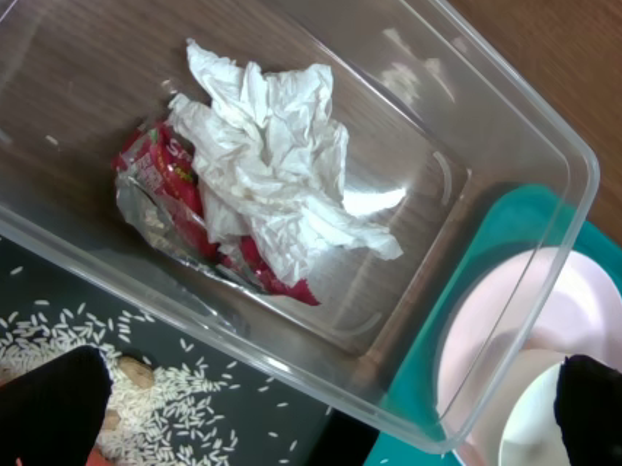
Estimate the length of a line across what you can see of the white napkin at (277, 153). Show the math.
Real span ≈ 8.7 cm
Opposite edges: (200, 180), (346, 130)
Span in pixels = sqrt((346 - 200)^2 + (180 - 130)^2) = 154 px
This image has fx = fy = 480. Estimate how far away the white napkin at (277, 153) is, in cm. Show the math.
Distance from the camera = focal length * real span / span in pixels = 480 * 8.7 / 154 = 27.1 cm
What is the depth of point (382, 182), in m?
0.334
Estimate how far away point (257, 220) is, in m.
0.254
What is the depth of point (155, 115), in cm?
27.3
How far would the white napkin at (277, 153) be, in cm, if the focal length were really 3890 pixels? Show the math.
Distance from the camera = focal length * real span / span in pixels = 3890 * 8.7 / 154 = 219.8 cm
